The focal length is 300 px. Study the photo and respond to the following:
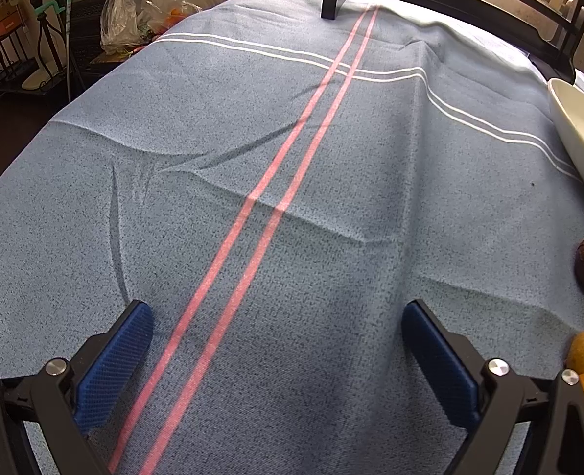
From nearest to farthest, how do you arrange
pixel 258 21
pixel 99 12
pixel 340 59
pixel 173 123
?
pixel 173 123, pixel 340 59, pixel 258 21, pixel 99 12

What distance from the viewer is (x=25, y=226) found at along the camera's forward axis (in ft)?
0.379

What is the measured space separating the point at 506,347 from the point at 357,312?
0.075 meters

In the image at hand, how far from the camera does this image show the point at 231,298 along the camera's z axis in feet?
0.369

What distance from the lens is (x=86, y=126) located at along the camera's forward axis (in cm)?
15.2

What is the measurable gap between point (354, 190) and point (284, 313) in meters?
0.066

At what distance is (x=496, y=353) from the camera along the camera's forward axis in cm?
10.2

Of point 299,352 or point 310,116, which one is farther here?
point 310,116

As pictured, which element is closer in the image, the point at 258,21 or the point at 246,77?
the point at 246,77

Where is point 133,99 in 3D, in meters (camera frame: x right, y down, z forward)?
(-0.107, -0.092, 0.167)

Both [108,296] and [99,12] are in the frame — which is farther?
[99,12]

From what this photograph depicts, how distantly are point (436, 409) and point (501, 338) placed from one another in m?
0.045

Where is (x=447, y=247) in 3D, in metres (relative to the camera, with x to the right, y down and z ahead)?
(0.073, 0.005, 0.128)

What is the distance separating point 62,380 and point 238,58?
22.6cm

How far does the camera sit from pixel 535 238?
131mm

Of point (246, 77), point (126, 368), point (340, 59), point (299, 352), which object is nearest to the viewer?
point (126, 368)

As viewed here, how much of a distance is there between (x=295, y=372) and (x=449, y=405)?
5.4 cm

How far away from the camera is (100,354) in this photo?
7.1 centimetres

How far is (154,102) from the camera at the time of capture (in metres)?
0.167

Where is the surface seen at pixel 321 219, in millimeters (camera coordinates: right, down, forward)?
(13, -8, 130)

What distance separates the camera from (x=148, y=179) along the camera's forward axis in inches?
5.46

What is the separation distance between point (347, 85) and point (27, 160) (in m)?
0.226

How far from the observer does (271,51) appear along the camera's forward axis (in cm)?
20.7
